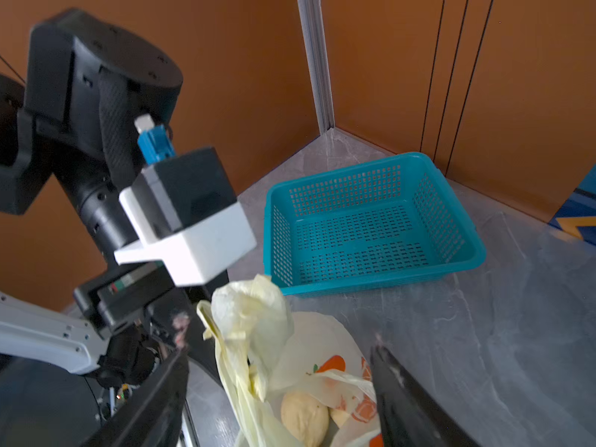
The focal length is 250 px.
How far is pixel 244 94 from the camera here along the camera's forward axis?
660 millimetres

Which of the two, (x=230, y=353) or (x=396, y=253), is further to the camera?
(x=396, y=253)

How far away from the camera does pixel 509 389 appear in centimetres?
39.1

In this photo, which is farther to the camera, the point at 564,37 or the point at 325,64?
the point at 325,64

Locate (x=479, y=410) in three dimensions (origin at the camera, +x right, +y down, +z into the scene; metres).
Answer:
(0.257, 0.248, 0.383)

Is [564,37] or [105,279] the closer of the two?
[105,279]

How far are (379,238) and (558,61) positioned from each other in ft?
1.201

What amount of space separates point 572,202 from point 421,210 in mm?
235

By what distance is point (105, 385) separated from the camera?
41.2 centimetres

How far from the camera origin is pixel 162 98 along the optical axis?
0.477 ft

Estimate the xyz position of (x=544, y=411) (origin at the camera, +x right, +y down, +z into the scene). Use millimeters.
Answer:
(331, 237, 372)

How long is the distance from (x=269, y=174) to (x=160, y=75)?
0.651m

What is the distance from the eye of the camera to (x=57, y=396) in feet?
1.685

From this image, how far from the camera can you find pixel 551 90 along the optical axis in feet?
1.351

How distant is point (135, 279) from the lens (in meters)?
0.141

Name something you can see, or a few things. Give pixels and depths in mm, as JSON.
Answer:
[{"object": "pears", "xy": [303, 418], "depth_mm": 353}, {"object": "teal basket", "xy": [343, 172], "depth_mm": 574}]

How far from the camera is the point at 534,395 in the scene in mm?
383

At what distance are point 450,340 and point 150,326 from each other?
0.462 m
